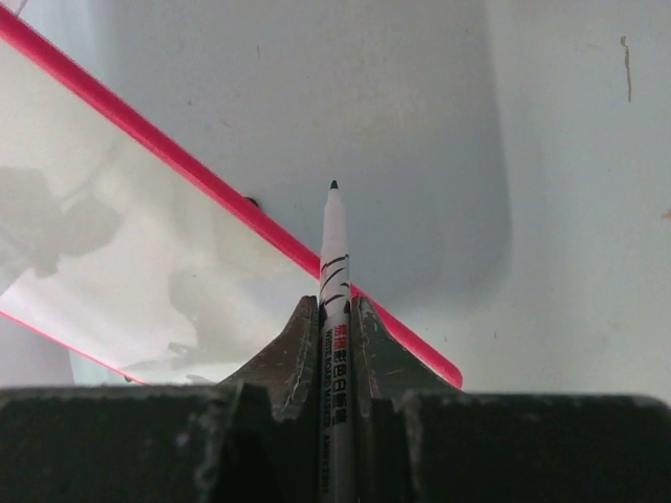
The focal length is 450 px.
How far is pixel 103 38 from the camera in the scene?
51.0 cm

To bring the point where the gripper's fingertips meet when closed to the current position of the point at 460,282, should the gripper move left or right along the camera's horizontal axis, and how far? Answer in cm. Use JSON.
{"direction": "right", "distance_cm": 6.8}

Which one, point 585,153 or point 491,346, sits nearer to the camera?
point 585,153

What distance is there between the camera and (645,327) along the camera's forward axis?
0.189 meters

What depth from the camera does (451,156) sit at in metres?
0.238

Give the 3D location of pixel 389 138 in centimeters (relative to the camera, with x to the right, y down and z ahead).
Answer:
(3.1, -6.6, 26.3)

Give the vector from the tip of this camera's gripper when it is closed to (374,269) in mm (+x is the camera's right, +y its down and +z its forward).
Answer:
(24, -6, 137)

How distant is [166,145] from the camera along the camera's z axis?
13.7cm

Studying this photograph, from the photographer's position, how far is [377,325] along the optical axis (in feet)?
0.369

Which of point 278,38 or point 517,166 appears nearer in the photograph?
point 517,166

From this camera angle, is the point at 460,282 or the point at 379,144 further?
the point at 379,144

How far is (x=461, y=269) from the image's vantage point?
0.804ft

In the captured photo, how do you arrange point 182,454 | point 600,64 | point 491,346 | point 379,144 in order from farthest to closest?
point 379,144 → point 491,346 → point 600,64 → point 182,454

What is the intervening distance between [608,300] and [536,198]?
0.182 ft

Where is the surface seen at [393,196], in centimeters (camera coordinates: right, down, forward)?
(3.4, -3.3, 26.8)

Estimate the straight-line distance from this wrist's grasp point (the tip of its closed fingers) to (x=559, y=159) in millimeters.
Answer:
128

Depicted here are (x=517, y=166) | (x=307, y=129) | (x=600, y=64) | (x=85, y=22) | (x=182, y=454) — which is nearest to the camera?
(x=182, y=454)

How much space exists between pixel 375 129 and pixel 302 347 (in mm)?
199

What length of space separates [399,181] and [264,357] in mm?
189

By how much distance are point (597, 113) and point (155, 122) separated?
1.311 ft

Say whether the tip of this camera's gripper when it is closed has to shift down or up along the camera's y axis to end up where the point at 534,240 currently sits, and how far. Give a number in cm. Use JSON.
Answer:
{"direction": "up", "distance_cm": 2.3}

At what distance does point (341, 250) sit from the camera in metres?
0.138

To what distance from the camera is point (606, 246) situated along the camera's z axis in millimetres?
195

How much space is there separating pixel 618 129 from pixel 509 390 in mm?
137

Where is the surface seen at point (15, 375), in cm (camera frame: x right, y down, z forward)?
(-55.7, 21.6, 78.0)

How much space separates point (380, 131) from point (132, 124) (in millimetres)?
163

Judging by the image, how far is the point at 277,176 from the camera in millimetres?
338
